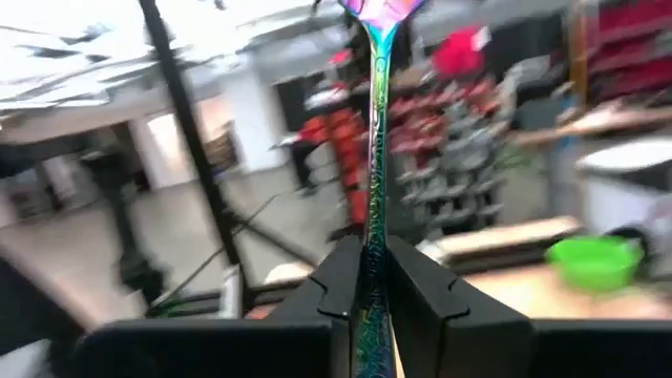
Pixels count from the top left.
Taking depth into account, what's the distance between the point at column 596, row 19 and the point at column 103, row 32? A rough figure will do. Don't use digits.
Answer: five hundred six centimetres
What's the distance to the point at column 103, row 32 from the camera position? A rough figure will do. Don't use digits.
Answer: three hundred sixty-seven centimetres
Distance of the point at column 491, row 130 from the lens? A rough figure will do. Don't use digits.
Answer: two hundred thirteen centimetres
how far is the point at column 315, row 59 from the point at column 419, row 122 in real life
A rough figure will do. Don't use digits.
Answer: two hundred ninety-nine centimetres
